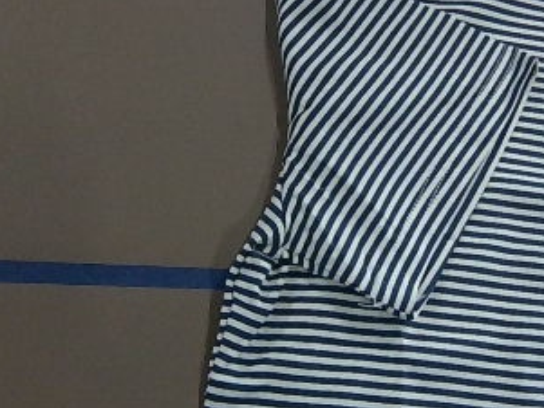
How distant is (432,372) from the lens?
0.392 m

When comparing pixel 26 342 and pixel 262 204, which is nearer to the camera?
pixel 26 342

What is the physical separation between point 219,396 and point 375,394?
7.1 centimetres

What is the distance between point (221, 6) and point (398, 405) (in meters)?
0.220

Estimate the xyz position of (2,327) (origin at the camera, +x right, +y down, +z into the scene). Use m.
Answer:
(-0.115, 0.054, 0.383)

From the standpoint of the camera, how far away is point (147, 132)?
0.417m

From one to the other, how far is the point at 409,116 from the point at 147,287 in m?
0.155

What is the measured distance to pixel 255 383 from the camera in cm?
38.5

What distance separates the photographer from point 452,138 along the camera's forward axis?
42.9 centimetres

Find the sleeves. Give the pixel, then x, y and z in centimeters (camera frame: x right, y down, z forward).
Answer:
(387, 181), at (5.8, -1.1, 41.7)

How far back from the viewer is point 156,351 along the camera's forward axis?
1.267 ft

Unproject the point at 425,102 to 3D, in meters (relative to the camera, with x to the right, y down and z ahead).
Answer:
(0.080, -0.053, 0.433)

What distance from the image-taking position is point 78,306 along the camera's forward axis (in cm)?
38.9

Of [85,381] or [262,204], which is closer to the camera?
[85,381]

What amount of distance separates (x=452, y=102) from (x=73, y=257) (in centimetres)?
20.3

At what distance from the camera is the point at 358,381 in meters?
0.388

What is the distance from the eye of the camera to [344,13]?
0.444m

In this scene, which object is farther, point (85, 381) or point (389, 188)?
point (389, 188)
